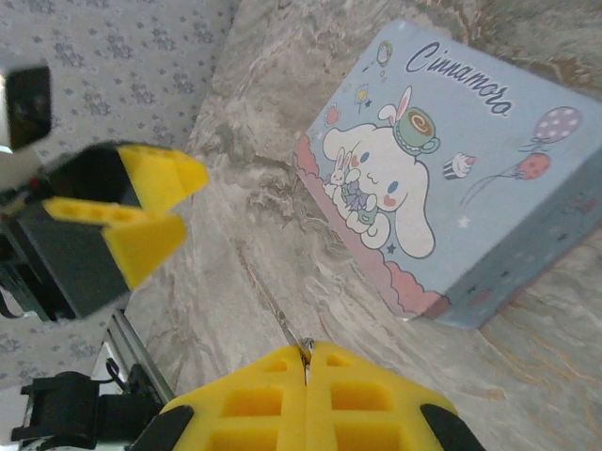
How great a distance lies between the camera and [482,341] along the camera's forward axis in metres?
0.22

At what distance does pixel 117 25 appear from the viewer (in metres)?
0.66

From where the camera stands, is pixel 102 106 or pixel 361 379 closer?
pixel 361 379

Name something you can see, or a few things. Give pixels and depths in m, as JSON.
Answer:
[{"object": "key", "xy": [293, 331], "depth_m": 0.346}]

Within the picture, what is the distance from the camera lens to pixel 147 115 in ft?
2.36

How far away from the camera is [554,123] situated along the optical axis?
154 mm

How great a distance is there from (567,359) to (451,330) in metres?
0.06

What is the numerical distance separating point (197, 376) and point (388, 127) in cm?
37.8

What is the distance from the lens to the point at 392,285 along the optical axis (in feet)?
0.64

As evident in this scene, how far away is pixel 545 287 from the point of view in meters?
0.21

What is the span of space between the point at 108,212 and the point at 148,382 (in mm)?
433

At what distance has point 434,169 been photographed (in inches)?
7.57

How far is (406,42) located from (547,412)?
0.23 metres

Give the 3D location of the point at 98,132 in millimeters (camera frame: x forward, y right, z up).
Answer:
(675, -379, 171)

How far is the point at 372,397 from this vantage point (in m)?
0.07

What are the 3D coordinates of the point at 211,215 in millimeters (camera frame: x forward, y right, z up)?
(544, -136, 14)

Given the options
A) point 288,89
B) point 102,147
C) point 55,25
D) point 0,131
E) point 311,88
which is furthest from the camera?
point 55,25

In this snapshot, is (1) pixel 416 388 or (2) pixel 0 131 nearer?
(1) pixel 416 388
